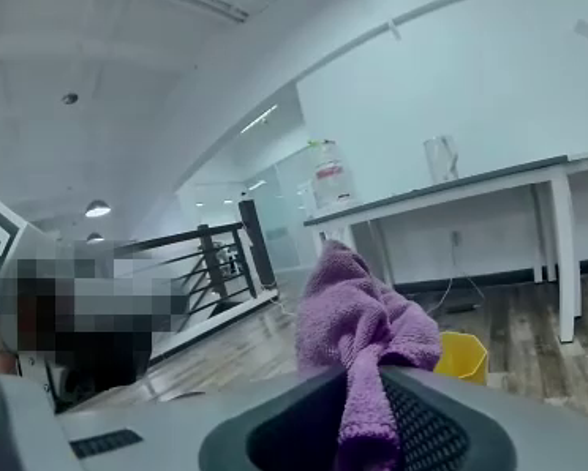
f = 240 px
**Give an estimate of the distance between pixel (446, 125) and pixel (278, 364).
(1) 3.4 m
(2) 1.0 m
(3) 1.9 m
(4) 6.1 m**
3

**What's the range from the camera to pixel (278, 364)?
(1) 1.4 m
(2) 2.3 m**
1

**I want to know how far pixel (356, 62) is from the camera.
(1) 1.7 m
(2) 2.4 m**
1

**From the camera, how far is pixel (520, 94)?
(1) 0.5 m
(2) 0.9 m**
2

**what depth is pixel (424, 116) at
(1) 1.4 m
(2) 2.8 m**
1

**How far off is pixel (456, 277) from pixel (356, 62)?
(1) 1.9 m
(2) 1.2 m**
1

